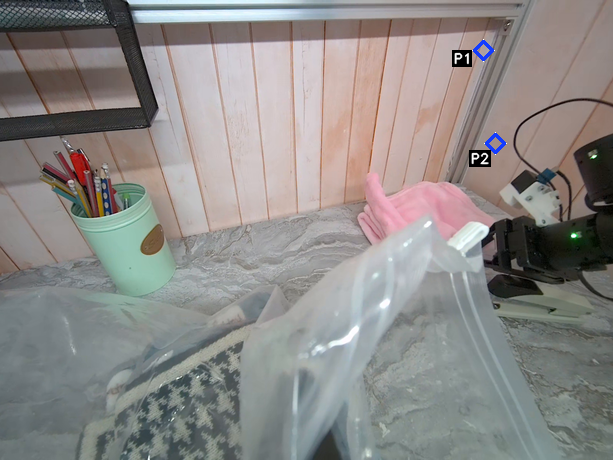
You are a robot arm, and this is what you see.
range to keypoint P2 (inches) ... 25.7
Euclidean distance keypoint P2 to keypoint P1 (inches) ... 7.7
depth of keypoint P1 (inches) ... 23.7
